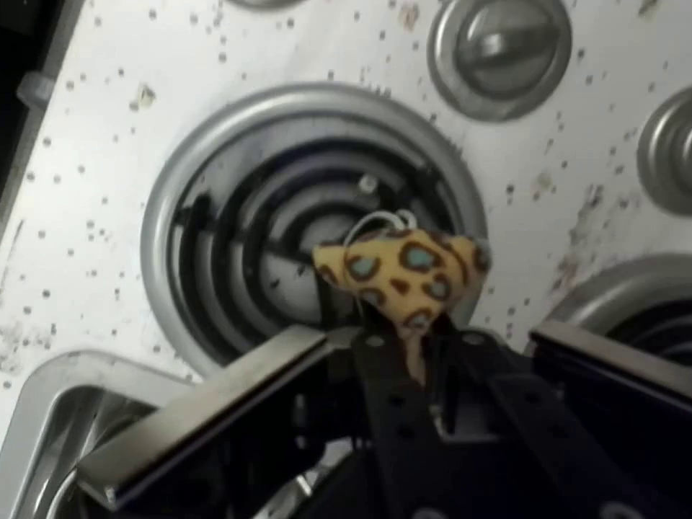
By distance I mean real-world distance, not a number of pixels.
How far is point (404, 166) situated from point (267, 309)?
79 millimetres

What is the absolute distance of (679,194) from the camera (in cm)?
23.2

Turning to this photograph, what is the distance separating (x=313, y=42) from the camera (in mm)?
194

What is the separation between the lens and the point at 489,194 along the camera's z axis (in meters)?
0.22

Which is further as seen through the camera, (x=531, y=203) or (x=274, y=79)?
(x=531, y=203)

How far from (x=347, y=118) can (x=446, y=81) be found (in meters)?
0.04

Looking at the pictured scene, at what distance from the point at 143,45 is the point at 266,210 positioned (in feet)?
0.24

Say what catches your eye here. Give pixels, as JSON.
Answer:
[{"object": "plushie", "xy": [409, 269]}]

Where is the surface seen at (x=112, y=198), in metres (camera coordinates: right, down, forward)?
(-0.089, -0.023, 0.197)

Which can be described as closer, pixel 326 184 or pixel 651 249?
pixel 326 184

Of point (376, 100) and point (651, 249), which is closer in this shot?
point (376, 100)

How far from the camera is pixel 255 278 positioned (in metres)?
0.21

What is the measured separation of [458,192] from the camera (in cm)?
21.0

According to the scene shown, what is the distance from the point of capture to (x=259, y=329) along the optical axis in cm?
21.5

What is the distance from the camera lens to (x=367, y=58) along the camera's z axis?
197 mm

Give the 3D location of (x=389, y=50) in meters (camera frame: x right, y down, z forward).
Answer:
(0.016, -0.077, 0.198)

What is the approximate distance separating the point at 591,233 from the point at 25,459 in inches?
10.19

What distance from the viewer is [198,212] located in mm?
197
